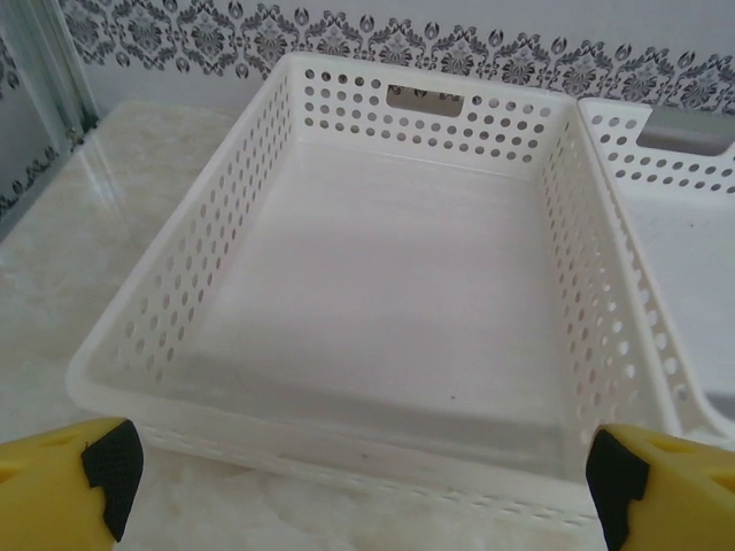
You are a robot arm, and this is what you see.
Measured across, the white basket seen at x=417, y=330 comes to 25.1 centimeters.
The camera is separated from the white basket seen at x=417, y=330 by 30.5 centimeters.
